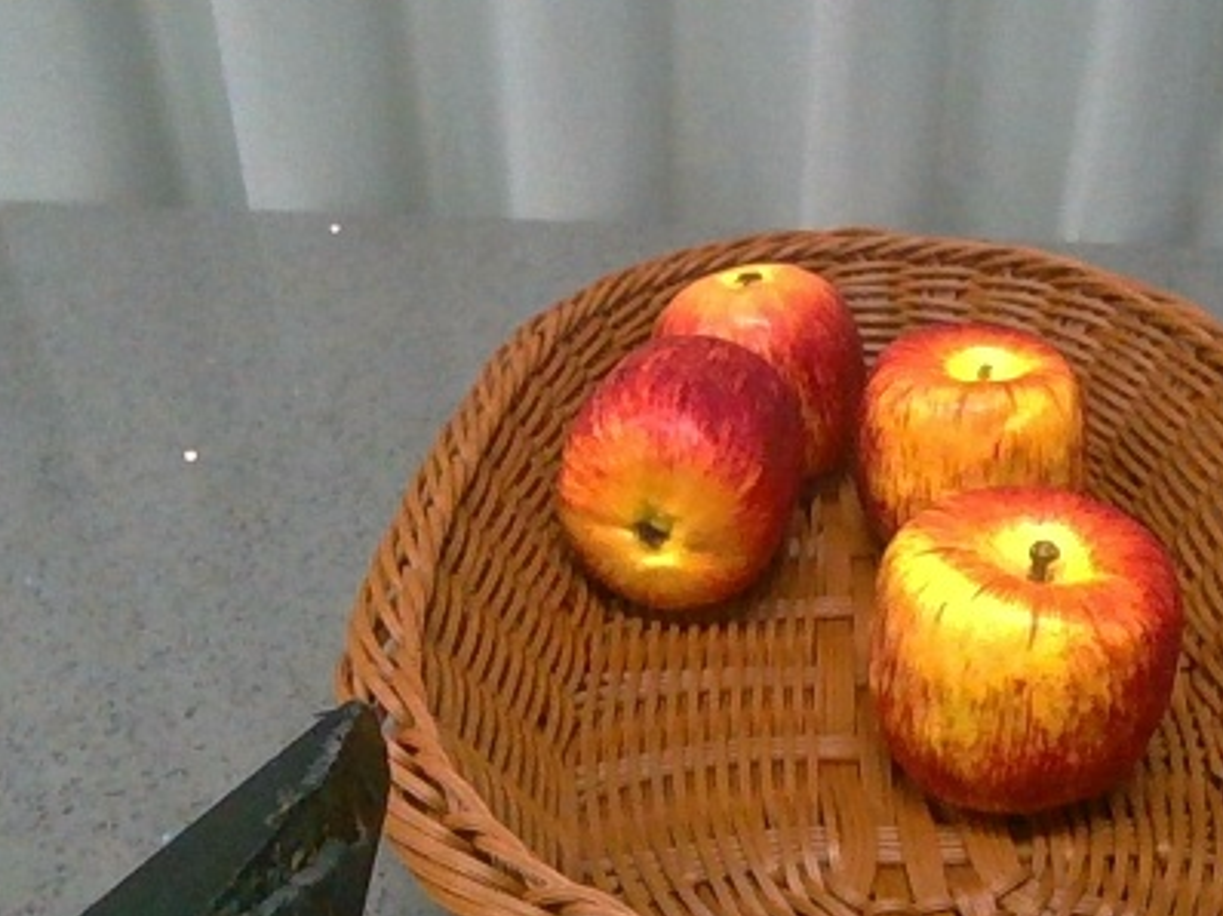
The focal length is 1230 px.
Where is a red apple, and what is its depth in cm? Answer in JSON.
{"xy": [972, 401], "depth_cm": 33.3}
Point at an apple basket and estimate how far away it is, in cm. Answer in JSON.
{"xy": [659, 806], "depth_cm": 28.0}
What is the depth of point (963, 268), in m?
0.45
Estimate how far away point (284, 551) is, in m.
0.39
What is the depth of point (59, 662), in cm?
34.1
